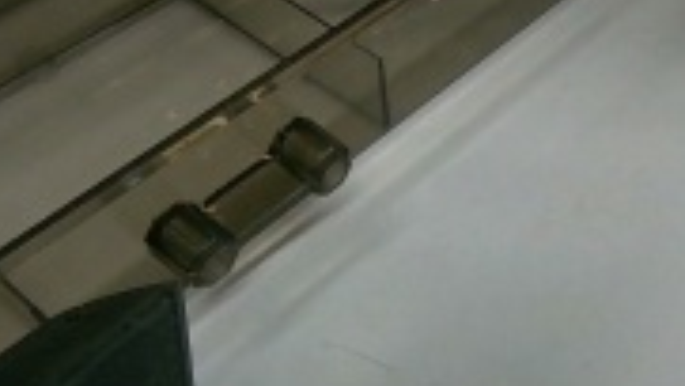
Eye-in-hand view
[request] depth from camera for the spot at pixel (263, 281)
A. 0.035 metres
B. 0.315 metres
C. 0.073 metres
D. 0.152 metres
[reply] D
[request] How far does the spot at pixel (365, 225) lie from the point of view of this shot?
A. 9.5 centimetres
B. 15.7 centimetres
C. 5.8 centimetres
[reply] B
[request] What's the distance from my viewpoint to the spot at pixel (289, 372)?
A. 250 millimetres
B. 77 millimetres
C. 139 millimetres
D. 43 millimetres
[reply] C
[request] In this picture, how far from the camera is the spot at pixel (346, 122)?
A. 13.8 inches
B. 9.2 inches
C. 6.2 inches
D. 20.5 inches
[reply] C
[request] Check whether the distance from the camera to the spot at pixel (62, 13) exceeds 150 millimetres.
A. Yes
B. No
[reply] A
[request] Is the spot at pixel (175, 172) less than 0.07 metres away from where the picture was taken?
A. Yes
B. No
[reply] B
